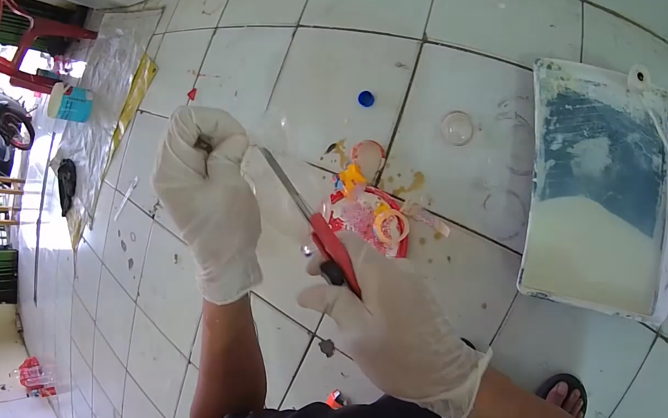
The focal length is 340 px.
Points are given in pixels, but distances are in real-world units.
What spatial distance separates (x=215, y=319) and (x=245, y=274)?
0.052 metres

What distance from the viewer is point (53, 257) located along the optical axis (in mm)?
1454

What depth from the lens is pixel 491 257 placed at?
50.5 cm

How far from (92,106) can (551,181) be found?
170.7cm

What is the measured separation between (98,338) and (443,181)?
1.426 m

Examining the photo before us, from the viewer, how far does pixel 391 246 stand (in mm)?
559

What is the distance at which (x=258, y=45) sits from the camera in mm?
764

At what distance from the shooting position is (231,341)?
26.6 cm

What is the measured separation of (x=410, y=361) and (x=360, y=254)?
7.8 centimetres

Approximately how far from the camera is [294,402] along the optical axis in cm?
65.3

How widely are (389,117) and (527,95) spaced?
0.262 m

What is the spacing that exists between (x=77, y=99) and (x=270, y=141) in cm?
116.5

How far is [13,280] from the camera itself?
6.882ft

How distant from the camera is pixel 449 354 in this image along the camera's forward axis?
0.626ft

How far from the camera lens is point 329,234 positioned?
0.236 metres

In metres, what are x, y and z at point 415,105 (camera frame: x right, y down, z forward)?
(0.150, -0.184, 0.579)

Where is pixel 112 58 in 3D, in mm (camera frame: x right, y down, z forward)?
(-976, -726, 1199)

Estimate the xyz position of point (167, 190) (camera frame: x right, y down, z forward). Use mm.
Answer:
(-108, -13, 201)
